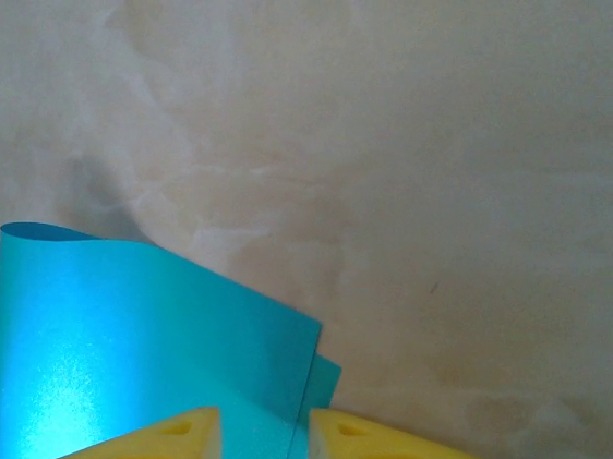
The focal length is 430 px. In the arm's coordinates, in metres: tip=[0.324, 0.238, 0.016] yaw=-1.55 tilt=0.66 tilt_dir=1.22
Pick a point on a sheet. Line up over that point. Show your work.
Sheet: pixel (133, 349)
Where the gripper would land: (277, 419)
Error right in the image ~ -0.040 m
Error up in the image ~ 0.010 m
Image right, in the arm's axes = (cos(yaw), sin(yaw)) = (cos(-1.55), sin(-1.55)) = (0.021, -1.000)
Image up, in the arm's axes = (-sin(yaw), cos(yaw)) = (1.000, 0.021)
Move = error right * image right + error up * image up = -0.040 * (0.021, -1.000) + 0.010 * (1.000, 0.021) = (0.009, 0.040) m
New position = tip + move = (0.324, 0.238) + (0.009, 0.040) = (0.333, 0.278) m
Length of the move = sqrt(0.009**2 + 0.040**2) = 0.041 m
Lined up before the move (within 0.02 m)? 0.041 >= 0.02, so no
